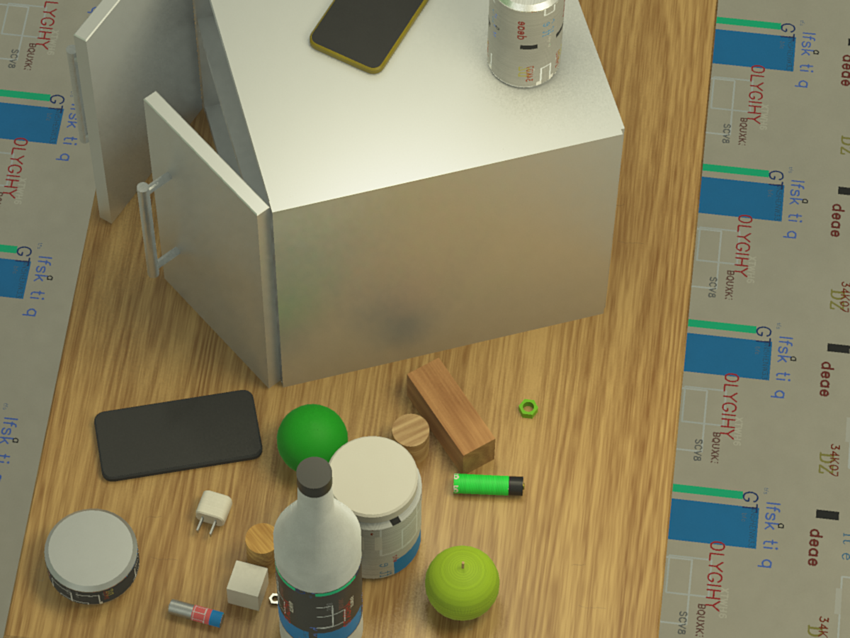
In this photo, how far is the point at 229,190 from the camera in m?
2.85

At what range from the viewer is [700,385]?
13.295ft

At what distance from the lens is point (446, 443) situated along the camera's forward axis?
3.05 m

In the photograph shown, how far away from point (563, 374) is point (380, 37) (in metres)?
0.40

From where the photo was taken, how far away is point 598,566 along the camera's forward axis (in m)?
3.01

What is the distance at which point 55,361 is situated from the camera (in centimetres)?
406.3

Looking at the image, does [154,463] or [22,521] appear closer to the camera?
[154,463]

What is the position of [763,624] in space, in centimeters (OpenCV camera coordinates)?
(40.3, 36.3, 388.7)

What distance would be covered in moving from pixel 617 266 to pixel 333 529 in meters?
0.53

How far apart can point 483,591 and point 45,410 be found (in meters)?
1.22

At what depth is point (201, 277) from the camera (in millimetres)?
3064

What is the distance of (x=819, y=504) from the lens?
396.9 centimetres

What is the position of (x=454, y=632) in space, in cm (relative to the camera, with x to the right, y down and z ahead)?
(2.7, 28.6, 297.3)

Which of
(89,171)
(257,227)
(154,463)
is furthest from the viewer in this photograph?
(89,171)

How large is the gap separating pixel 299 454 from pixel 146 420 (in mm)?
164

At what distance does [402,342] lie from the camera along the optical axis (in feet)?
10.13

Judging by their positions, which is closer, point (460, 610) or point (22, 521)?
point (460, 610)
